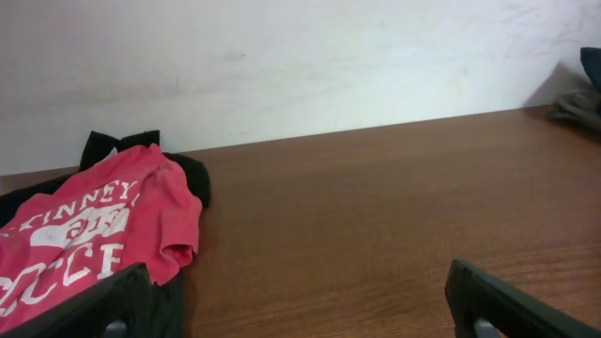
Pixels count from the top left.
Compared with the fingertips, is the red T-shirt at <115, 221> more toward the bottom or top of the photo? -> top
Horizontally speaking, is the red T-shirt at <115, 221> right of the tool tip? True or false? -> false
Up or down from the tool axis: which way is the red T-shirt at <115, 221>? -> down
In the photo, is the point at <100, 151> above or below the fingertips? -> above
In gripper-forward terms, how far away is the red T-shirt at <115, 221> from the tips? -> ~22.0 cm
